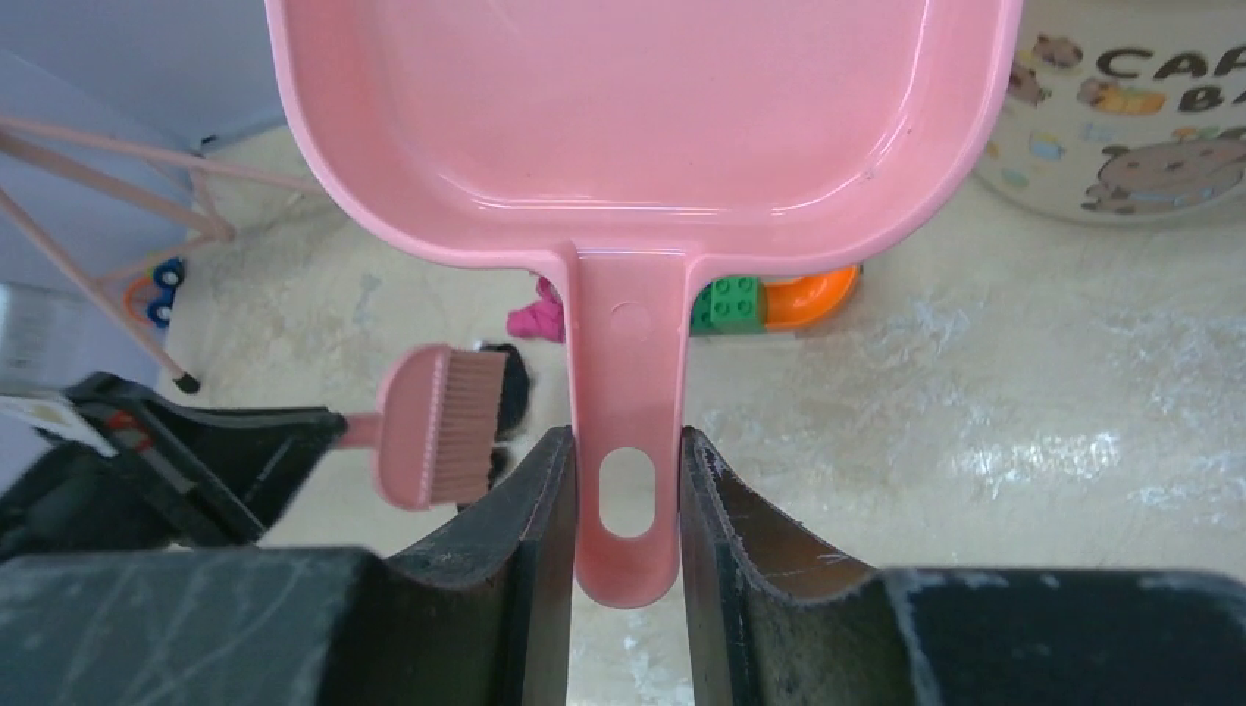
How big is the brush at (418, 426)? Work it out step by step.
True size ≈ 11.1 cm
Endpoints: (407, 509), (430, 346)
Apparent size = √((430 - 407)² + (509 - 346)²) = 165 px
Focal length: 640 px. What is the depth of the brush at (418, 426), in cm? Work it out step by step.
Depth = focal length × true size / apparent size = 640 × 11.1 / 165 = 43.1 cm
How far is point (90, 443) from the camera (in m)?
0.265
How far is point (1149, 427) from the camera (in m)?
0.370
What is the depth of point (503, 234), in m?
0.135
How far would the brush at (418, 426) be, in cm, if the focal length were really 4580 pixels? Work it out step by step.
Depth = focal length × true size / apparent size = 4580 × 11.1 / 165 = 308.1 cm
